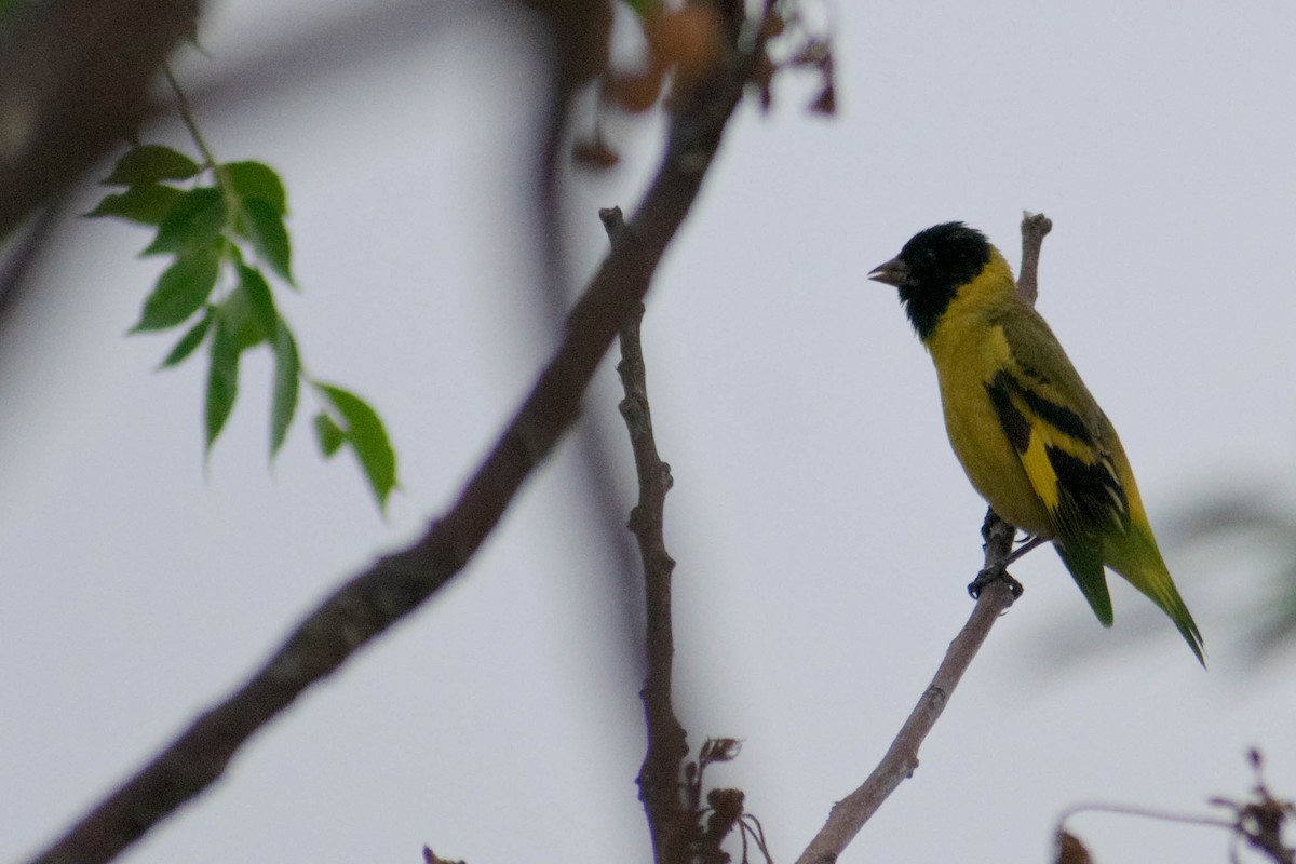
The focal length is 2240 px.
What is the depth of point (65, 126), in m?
0.366
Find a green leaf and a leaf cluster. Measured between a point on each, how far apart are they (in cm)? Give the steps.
Green leaf: pixel (221, 376), depth ≈ 51.5 cm
Leaf cluster: pixel (234, 293), depth ≈ 51.4 cm
Gap in the image plane ≈ 1.9 cm
Depth gap = 51.5 - 51.4 = 0.1 cm
Total distance = √(gap in the image plane² + depth gap²) = √(1.9² + 0.1²) = 1.9 cm
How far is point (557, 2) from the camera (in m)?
0.373
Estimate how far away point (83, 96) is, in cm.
36.4
